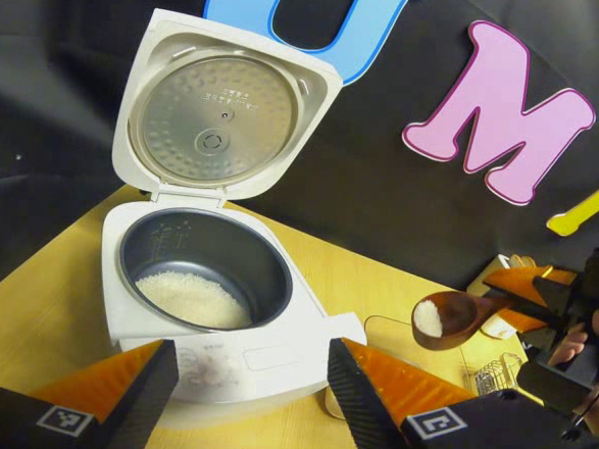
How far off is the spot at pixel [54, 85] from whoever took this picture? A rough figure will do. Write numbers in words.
forty-seven centimetres

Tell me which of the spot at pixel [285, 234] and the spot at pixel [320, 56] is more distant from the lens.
the spot at pixel [285, 234]

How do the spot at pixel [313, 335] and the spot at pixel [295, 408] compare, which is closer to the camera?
the spot at pixel [313, 335]

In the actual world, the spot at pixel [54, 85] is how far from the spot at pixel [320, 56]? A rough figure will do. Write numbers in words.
fifty-four centimetres

